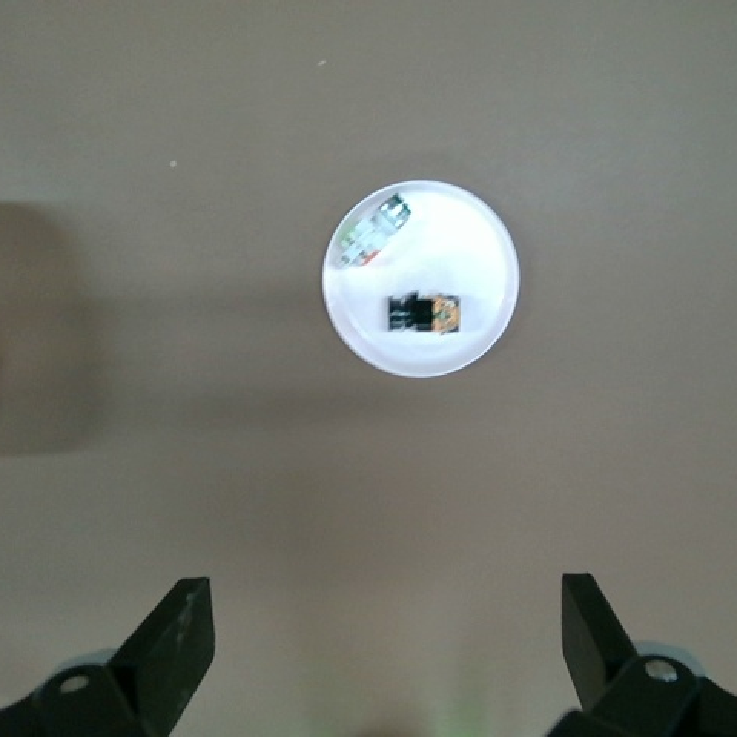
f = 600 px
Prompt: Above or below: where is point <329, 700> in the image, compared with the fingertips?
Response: Below.

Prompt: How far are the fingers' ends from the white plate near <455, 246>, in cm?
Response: 44.1 centimetres.

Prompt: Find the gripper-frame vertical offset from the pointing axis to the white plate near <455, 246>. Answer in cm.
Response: Up: 13.0 centimetres.

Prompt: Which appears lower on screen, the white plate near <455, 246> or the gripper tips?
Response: The gripper tips.

